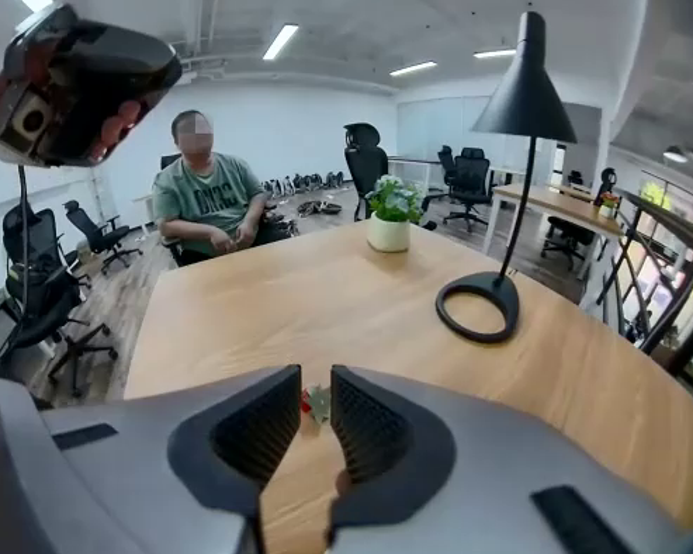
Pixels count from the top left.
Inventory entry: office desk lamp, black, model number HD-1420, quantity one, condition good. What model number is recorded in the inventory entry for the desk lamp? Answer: HD-1420
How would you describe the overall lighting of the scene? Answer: Bright and evenly lit
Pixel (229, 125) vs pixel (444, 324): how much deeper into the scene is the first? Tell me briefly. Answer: About 121 in.
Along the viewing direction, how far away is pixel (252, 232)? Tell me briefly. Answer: Around 40 in.
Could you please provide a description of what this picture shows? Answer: A gripper is positioned over a wooden table bearing a potted plant and a black lamp, while a person in a green shirt sits beyond it in an office with several black chairs.
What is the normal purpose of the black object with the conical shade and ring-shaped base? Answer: It is normally used to illuminate a desk or table.
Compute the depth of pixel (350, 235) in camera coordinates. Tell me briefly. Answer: Around 25 in.
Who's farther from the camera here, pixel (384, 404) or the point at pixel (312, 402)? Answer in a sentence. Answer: The more distant is the point at pixel (312, 402).
